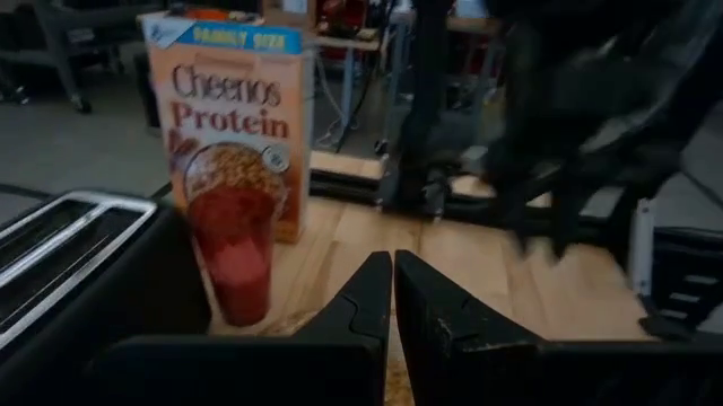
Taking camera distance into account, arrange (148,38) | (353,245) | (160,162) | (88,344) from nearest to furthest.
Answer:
(88,344), (148,38), (353,245), (160,162)

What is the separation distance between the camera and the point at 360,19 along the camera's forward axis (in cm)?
285.0

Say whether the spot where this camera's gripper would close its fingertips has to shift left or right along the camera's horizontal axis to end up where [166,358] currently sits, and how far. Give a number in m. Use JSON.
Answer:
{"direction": "left", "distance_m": 0.029}

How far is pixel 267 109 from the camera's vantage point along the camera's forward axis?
19.65 inches

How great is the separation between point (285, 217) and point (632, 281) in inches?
22.09

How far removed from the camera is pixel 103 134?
272.0cm

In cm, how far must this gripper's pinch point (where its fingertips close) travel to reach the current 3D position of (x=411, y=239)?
52.5

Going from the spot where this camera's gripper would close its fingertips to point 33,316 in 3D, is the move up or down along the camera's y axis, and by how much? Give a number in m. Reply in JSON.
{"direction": "down", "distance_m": 0.051}

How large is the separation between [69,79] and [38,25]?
501mm

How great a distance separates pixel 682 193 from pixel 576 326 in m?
3.23

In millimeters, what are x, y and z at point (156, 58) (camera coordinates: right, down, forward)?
(-274, -196, 478)

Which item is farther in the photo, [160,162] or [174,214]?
[160,162]

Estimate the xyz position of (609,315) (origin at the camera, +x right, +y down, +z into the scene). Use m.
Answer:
(0.354, 0.157, 0.522)

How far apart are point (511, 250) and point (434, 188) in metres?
0.17

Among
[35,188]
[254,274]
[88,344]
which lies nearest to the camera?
[88,344]

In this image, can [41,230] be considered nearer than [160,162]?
Yes

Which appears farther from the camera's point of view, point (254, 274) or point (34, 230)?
point (254, 274)

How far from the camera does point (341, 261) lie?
0.57 metres

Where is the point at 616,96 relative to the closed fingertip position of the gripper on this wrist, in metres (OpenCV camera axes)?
(0.155, -0.091, 0.128)

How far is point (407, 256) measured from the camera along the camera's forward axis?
0.10 meters

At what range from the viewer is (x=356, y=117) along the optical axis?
3.47 meters

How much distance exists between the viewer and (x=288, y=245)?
0.59 meters

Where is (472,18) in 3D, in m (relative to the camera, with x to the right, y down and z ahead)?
(0.698, -1.208, 2.331)

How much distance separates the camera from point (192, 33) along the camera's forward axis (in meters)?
0.46

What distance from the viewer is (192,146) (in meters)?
0.54

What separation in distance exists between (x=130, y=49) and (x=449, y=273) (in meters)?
4.52

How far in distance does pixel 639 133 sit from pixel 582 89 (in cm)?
41.0
